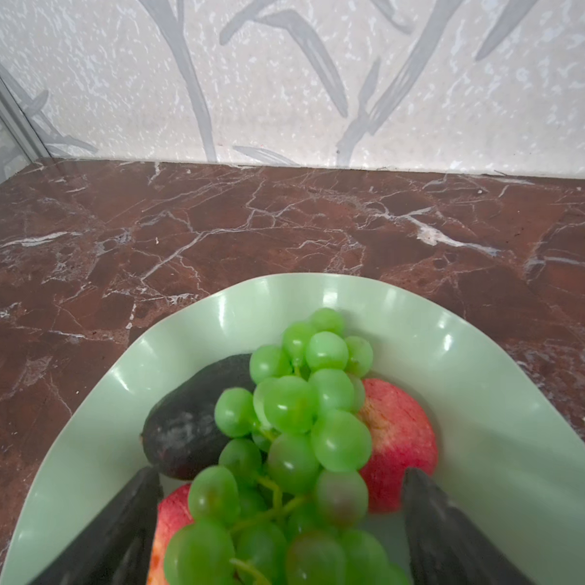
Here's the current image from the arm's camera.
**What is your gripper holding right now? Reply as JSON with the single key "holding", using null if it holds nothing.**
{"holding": null}

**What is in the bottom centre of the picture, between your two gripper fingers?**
A bunch of green grapes

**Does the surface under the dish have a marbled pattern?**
Yes, it is reddish brown with pale marble-like veins.

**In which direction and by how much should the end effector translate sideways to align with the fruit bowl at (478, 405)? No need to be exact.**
Right: 9cm.

